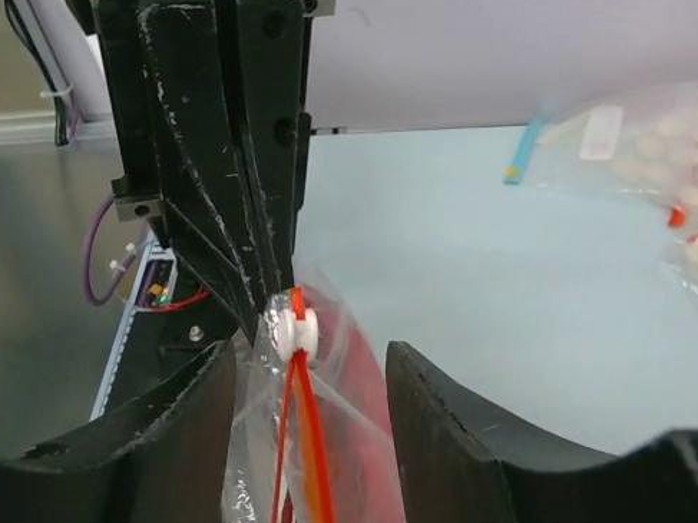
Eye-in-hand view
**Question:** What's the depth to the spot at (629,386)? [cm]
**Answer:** 47.4 cm from the camera.

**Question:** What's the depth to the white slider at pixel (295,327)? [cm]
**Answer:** 17.5 cm from the camera.

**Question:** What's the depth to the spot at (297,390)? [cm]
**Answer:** 17.0 cm from the camera.

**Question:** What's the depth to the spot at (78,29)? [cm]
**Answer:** 68.3 cm from the camera.

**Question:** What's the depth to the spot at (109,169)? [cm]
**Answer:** 70.8 cm from the camera.

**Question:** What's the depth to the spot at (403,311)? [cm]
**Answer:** 53.9 cm from the camera.

